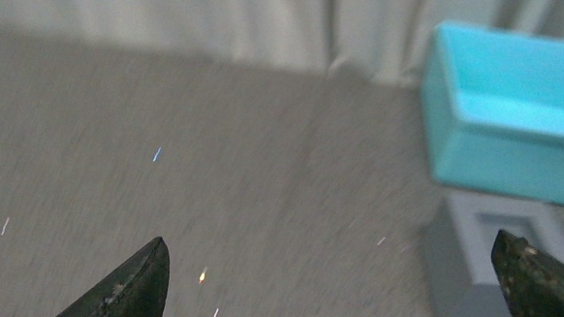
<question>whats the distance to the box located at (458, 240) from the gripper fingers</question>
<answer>9.7 in.</answer>
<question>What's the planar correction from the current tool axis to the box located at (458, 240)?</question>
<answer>5.0 in right, then 5.3 in down.</answer>
